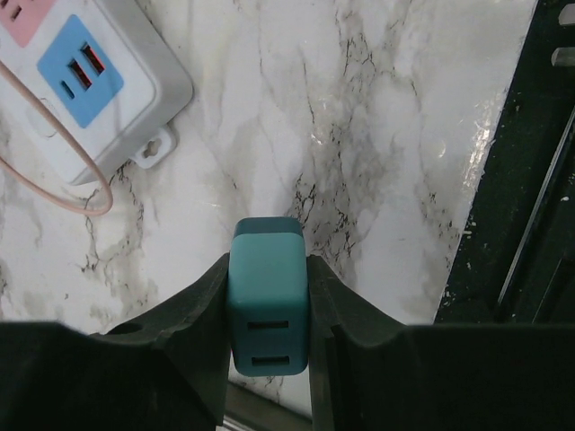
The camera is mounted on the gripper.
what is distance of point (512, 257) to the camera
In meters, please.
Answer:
0.157
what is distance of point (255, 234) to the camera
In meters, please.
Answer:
0.127
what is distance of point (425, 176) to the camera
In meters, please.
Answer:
0.154
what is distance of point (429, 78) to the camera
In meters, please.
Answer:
0.140
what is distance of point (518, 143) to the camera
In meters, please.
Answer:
0.140
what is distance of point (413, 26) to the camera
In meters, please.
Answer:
0.136
